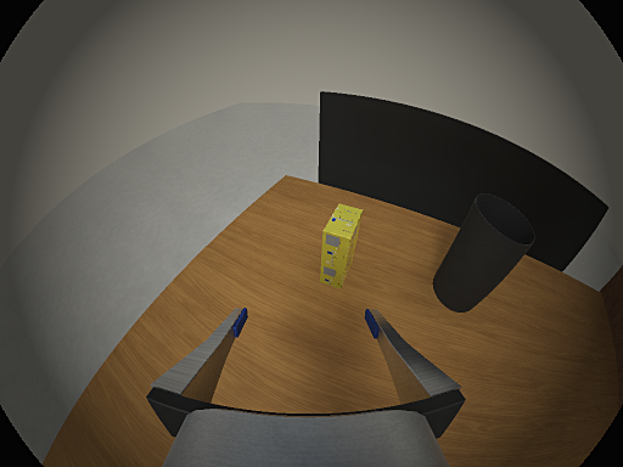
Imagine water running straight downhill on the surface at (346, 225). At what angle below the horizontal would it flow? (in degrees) About 0°.
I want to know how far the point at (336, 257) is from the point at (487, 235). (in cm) About 21.0cm.
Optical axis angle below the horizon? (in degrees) About 44°.
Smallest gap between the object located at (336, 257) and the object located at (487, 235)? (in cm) About 15.6cm.
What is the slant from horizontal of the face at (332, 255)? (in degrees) About 90°.
